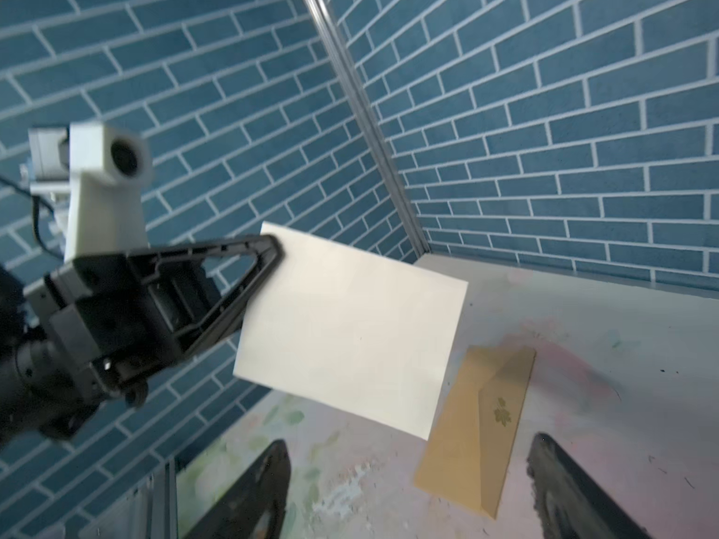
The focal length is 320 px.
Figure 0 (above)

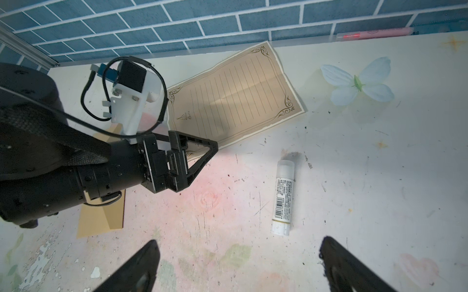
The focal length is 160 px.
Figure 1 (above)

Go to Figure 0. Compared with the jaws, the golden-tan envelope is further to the right in the image.
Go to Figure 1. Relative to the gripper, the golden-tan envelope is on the left.
